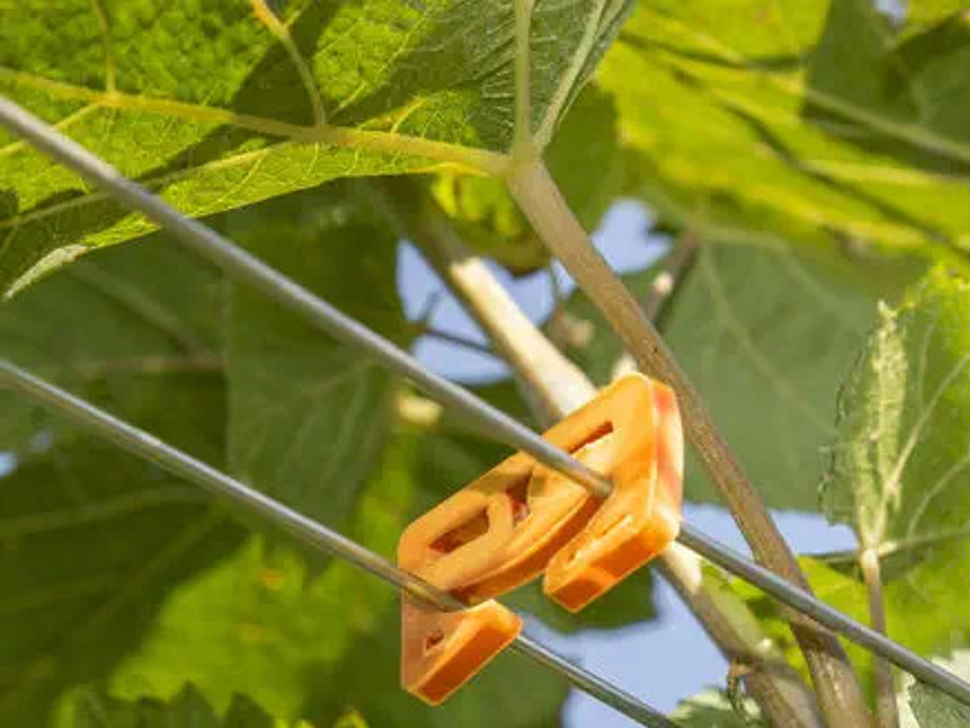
(1) Is it the large green leaf at pixel (948, 453) or the orange plastic clip at pixel (540, 533) that's closer to the camera?
Solution: The closer one is the orange plastic clip.
(2) Is it the brown vine stem at pixel (726, 478) or the grapevine branch at pixel (573, 393) that's closer to the camera?
Solution: The closer one is the brown vine stem.
(3) Is it the spot at (653, 94) or the spot at (511, 553) that's closer to the camera?
Solution: The closer one is the spot at (511, 553).
